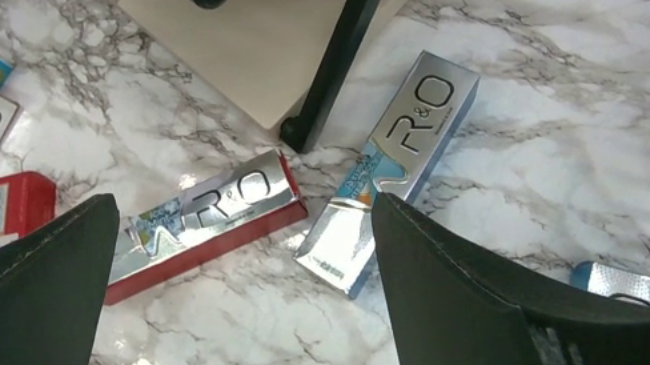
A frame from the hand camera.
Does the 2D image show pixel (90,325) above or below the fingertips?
below
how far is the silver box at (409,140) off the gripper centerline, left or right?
right: 11.2 cm
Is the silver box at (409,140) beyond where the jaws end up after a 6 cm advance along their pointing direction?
yes
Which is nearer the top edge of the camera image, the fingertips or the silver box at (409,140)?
the silver box at (409,140)
